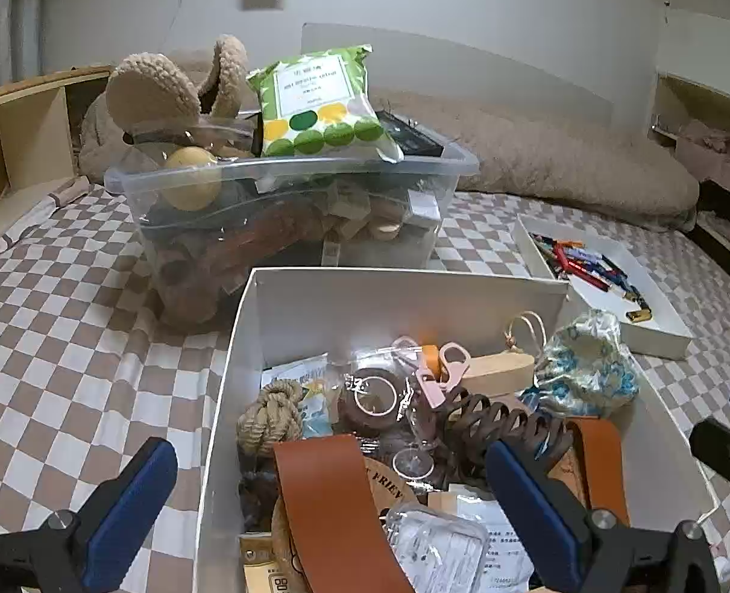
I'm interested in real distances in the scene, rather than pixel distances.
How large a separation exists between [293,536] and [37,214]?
75.7 centimetres

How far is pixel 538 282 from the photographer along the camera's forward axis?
32.5 cm

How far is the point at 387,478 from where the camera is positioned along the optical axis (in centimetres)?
20.5

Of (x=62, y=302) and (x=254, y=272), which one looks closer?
(x=254, y=272)

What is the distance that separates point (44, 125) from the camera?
57.3 cm

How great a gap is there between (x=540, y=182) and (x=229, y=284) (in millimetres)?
815

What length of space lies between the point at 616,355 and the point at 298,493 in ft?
0.801

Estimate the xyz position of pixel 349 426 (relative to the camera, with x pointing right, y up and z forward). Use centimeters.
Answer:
(-0.9, -8.5, 23.2)

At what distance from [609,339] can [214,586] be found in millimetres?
303

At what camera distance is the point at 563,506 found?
2.68 inches

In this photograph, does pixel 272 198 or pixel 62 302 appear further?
pixel 62 302

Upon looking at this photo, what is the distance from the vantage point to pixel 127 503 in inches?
2.50

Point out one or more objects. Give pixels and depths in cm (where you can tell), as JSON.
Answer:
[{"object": "patterned cloth pouch", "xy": [588, 364], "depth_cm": 26.4}, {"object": "rope knot", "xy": [269, 416]}, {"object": "full clear plastic bin", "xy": [296, 175]}, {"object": "white cardboard box", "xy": [242, 379]}, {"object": "green packet", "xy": [320, 102], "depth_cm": 30.0}]

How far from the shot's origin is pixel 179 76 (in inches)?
9.58

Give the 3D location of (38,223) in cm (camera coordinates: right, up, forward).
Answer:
(-62.1, 16.4, 49.8)

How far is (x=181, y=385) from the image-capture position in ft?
1.035

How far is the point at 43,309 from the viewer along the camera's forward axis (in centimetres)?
34.5

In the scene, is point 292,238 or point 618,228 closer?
point 292,238
